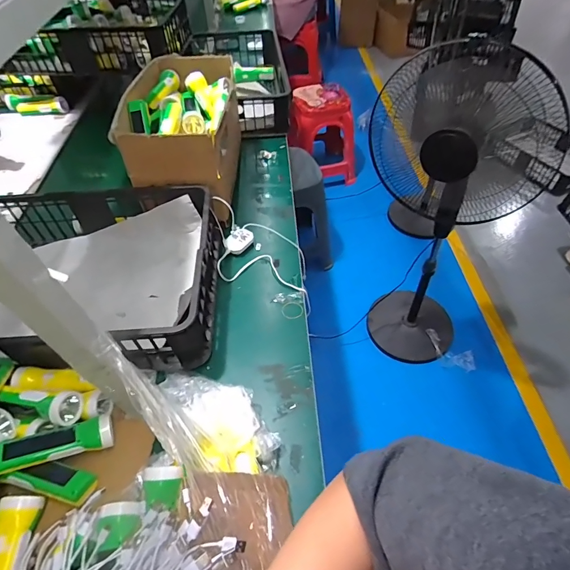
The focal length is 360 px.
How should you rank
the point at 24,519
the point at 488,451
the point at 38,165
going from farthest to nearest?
1. the point at 488,451
2. the point at 38,165
3. the point at 24,519

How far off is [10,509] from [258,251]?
2.076ft

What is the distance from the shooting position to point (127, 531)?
0.452m

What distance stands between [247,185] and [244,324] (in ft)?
1.700

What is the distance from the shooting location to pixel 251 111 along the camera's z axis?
3.758 feet

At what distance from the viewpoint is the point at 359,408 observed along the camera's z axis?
1386 millimetres

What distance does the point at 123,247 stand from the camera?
34.96 inches

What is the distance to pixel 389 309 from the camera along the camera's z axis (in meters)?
1.547

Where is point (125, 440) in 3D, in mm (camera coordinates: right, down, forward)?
(-262, 257, 598)

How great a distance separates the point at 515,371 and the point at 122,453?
4.766ft

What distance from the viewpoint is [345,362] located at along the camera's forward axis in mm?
1455

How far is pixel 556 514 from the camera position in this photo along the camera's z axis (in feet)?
0.597

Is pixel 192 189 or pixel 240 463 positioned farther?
pixel 192 189

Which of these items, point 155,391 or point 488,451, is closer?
point 155,391

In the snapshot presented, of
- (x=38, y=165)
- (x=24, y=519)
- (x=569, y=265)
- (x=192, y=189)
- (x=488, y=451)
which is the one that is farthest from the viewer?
(x=569, y=265)

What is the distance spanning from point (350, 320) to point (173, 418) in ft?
3.875

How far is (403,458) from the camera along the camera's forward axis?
0.292 meters

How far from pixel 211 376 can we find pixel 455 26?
1.403 meters

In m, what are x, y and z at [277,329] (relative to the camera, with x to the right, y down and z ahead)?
(-0.015, 0.093, 0.753)

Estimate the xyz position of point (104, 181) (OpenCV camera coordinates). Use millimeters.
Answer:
(-694, -394, 1427)

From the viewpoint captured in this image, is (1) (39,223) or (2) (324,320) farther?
(2) (324,320)

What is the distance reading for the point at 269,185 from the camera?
3.529ft

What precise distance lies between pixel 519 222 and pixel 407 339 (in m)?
1.197
